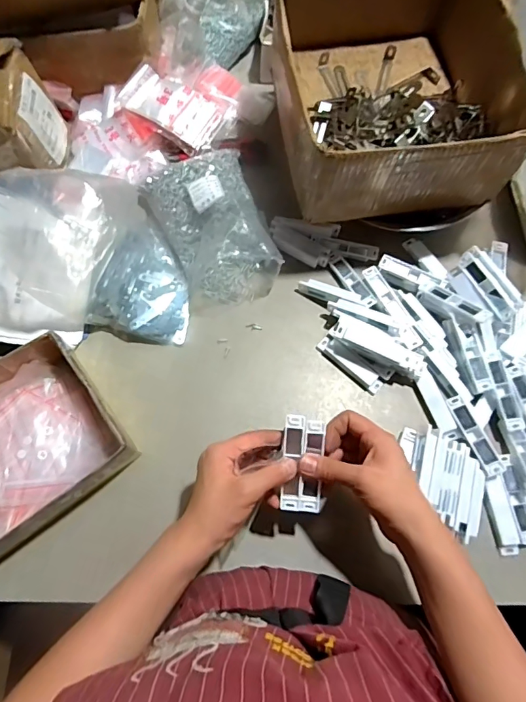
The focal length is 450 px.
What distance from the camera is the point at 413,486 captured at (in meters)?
0.418

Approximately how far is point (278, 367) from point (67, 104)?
0.511m

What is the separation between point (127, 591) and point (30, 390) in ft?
0.925

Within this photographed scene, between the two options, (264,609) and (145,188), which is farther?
(145,188)

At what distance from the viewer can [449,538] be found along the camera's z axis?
0.401m

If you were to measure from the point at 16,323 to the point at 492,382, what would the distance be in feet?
1.934

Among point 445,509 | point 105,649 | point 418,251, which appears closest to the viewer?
point 105,649

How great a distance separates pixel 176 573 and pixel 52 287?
1.330 ft

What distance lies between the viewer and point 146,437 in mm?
553

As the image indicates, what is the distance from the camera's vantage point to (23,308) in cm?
57.2

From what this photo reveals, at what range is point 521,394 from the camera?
1.824ft

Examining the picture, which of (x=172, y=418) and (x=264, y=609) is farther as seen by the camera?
(x=172, y=418)

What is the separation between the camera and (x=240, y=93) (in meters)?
0.723

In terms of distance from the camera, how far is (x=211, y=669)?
257 mm

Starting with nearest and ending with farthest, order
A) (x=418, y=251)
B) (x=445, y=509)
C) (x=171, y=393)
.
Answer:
(x=445, y=509), (x=171, y=393), (x=418, y=251)

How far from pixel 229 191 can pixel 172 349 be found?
223 mm

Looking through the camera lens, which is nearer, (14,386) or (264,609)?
(264,609)

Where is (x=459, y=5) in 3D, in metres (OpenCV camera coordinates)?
(0.255, -0.453, 0.606)

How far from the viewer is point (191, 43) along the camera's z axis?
674 millimetres

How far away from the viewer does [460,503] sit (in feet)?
1.704

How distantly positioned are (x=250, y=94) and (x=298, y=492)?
2.035ft

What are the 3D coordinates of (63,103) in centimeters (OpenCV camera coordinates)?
(-30.4, -37.7, 65.9)

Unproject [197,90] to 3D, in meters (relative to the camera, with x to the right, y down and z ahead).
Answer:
(-0.103, -0.400, 0.681)
